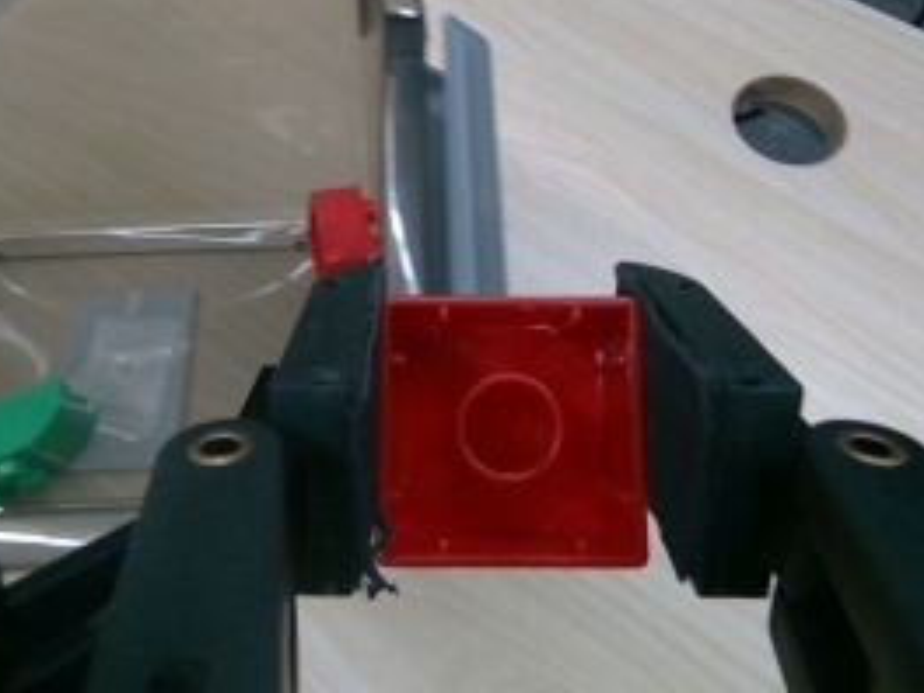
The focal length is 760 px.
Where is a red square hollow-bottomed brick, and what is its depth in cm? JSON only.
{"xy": [509, 435], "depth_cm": 9.0}
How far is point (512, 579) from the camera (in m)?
0.255
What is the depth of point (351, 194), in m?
0.282
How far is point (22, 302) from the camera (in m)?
0.305
